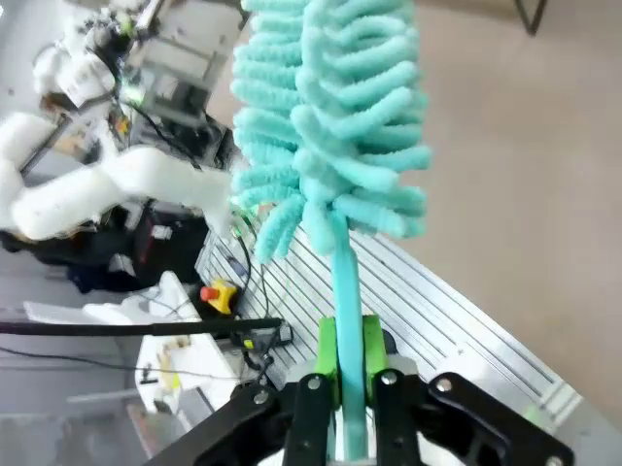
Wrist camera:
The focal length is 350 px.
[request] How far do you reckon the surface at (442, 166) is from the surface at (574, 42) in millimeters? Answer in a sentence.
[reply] The estimated distance from the surface at (574, 42) to the surface at (442, 166) is 276 millimetres.
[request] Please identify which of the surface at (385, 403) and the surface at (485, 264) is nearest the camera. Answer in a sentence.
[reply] Comparing the surface at (385, 403) with the surface at (485, 264), the nearer to the camera is the surface at (385, 403).
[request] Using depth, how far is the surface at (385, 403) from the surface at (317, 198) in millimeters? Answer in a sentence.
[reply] The estimated distance from the surface at (317, 198) to the surface at (385, 403) is 69 millimetres.
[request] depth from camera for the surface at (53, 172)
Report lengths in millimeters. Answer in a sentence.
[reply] Measured from the camera, the surface at (53, 172) is 3905 millimetres away.
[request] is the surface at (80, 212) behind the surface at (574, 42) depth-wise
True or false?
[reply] true
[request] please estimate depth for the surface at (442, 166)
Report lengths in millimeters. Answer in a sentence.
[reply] The range from the camera to the surface at (442, 166) is 456 millimetres.
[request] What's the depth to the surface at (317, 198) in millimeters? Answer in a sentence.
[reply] Seen from the camera, the surface at (317, 198) lies at a depth of 118 millimetres.
